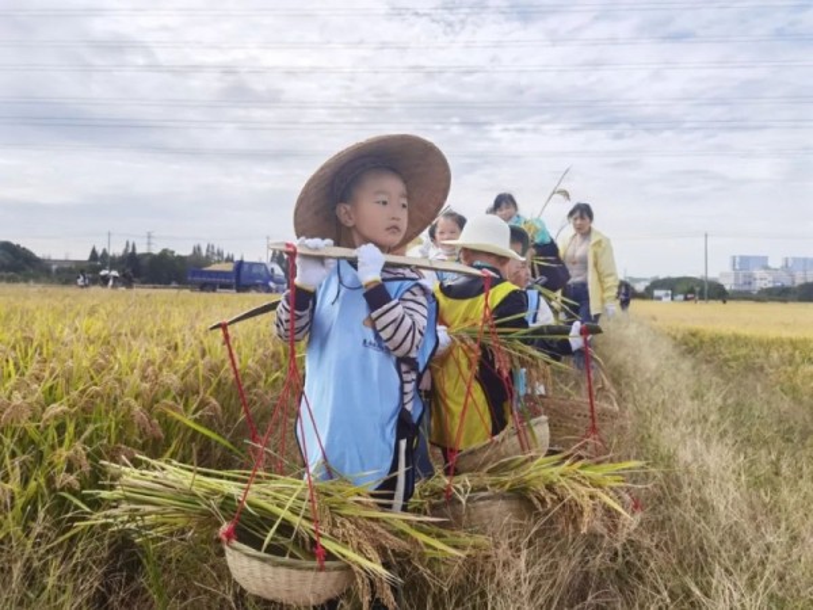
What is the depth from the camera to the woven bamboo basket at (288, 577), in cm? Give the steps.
Opposite edges: (225, 557), (351, 582)
Actual size across the line of sight ~ 31.8 cm
Apparent size = sqrt((351 - 225)**2 + (582 - 557)**2) = 128 px
Focal length ~ 720 px
Depth = focal length * actual size / apparent size = 720 * 31.8 / 128 = 178.9 cm
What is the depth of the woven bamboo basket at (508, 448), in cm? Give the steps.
Opposite edges: (456, 457), (550, 433)
Actual size across the line of sight ~ 36.0 cm
Apparent size = sqrt((550 - 456)**2 + (457 - 433)**2) = 97 px
Depth = focal length * actual size / apparent size = 720 * 36.0 / 97 = 267.2 cm
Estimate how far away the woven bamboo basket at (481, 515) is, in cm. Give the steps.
Opposite edges: (431, 513), (531, 513)
Actual size across the line of sight ~ 31.6 cm
Apparent size = 531 - 431 = 100 px
Depth = focal length * actual size / apparent size = 720 * 31.6 / 100 = 227.5 cm
